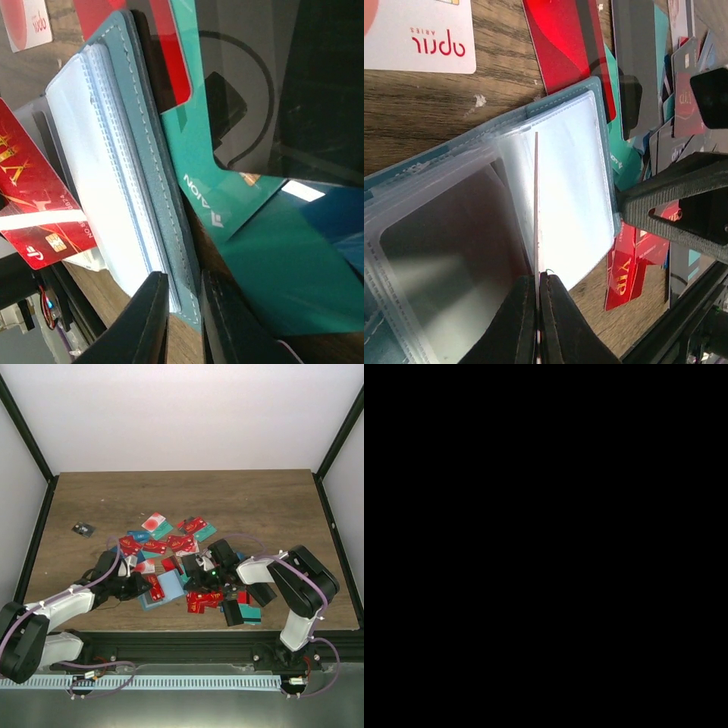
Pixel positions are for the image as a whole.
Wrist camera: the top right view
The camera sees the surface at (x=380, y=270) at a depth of 8.4 cm.
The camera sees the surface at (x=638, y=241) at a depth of 23.2 cm.
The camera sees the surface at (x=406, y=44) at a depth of 9.3 cm.
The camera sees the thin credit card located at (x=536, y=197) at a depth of 12.6 cm.
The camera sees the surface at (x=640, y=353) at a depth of 30.2 cm.
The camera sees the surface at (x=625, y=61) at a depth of 18.9 cm.
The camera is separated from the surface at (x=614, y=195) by 19.0 cm.
